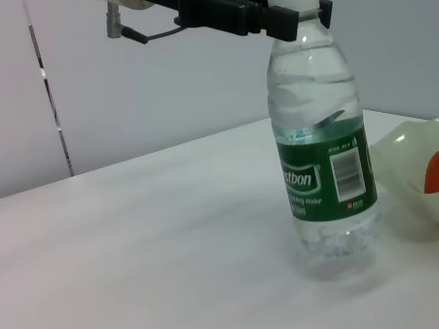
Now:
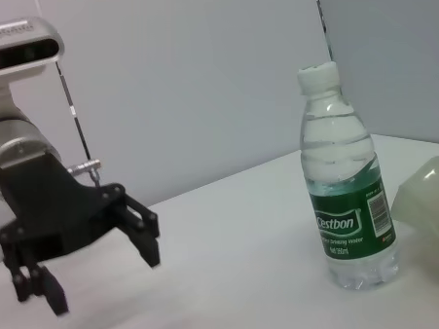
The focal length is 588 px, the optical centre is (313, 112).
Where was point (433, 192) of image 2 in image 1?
[402, 154]
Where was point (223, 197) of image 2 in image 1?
[191, 157]
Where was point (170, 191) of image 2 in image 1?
[137, 150]
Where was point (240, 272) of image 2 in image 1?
[208, 224]
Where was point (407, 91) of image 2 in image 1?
[379, 64]
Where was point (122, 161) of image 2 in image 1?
[88, 117]
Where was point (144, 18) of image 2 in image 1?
out of view
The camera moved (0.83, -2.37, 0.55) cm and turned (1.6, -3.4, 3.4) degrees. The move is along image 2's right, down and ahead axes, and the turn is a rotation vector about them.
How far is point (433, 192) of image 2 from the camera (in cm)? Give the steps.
In image 1: (402, 154)
Lens distortion: small
With the camera's turn undone = (402, 154) rotated by (-1.6, 3.4, -3.4) degrees = (441, 165)
Parallax in y = 165 - 192 = -27 px
Pixels from centre = 165 - 112 = 53 px
Depth = (focal length * move down - pixels from centre * move ahead) / parallax = (588 * (-2.37) - 53 * 0.55) / (-27) = (-1393.56 - 29.15) / (-27) = -1422.71 / (-27) = 52.7 cm
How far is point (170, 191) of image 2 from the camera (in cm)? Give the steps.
In image 1: (137, 150)
Lens distortion: small
With the camera's turn undone = (137, 150) rotated by (-1.6, 3.4, -3.4) degrees = (177, 175)
Parallax in y = 175 - 191 = -16 px
Pixels from centre = 175 - 112 = 63 px
Depth = (focal length * move down - pixels from centre * move ahead) / parallax = (588 * (-2.37) - 63 * 0.55) / (-16) = (-1393.56 - 34.65) / (-16) = -1428.21 / (-16) = 89.3 cm
